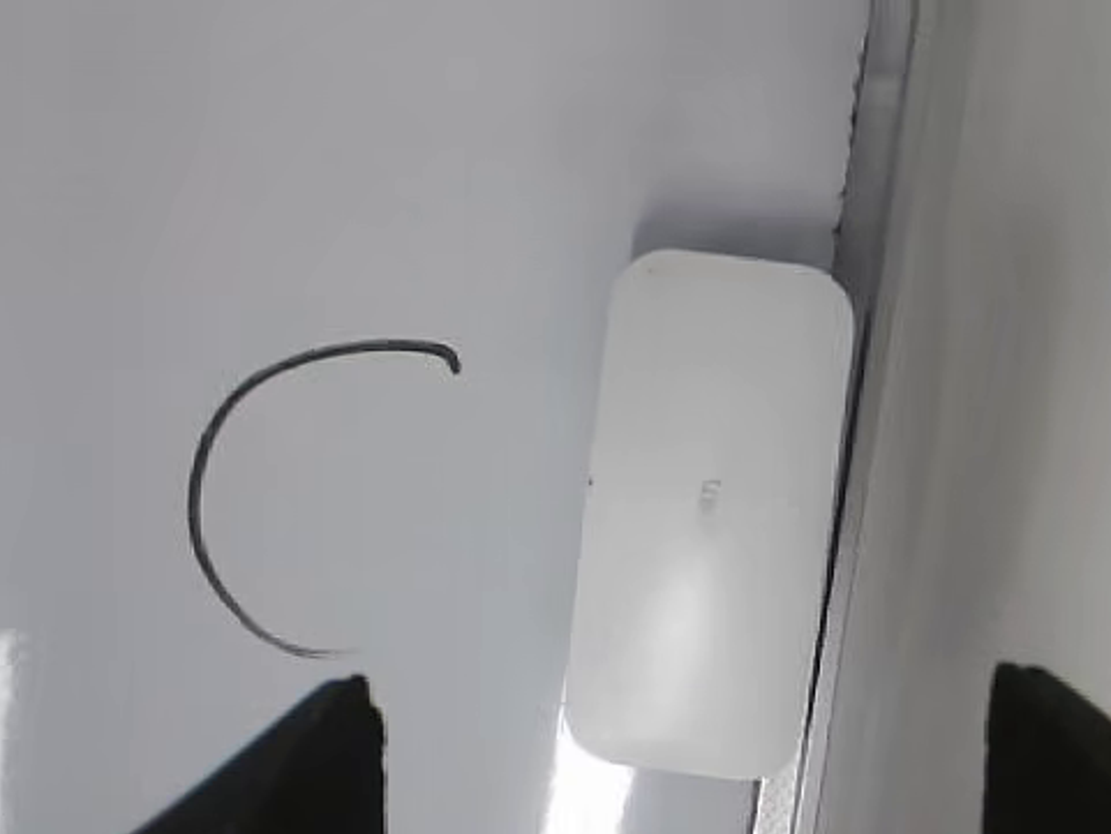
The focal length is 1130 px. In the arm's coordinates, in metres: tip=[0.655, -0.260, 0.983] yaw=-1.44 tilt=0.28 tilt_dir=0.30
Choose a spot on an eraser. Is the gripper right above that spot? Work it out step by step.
Eraser: pixel (707, 516)
Spot straight below the gripper: (696, 516)
Offset right in the picture ≈ 0.003 m
Offset up in the picture ≈ 0.000 m
Picture right, in the arm's axes = (cos(yaw), sin(yaw)) = (cos(-1.44), sin(-1.44)) = (0.130, -0.991)
Picture up, in the arm's axes = (-sin(yaw), cos(yaw)) = (0.991, 0.130)
Move = offset right × picture right + offset up × picture up = 0.003 × (0.130, -0.991) + 0.000 × (0.991, 0.130) = (0.000, -0.003) m
Target = tip + move = (0.655, -0.260) + (0.000, -0.003) = (0.655, -0.263) m
Length of the move = √(0.000² + (-0.003)²) = 0.003 m
Lined up (within 0.02 m)? 0.003 < 0.02, so yes
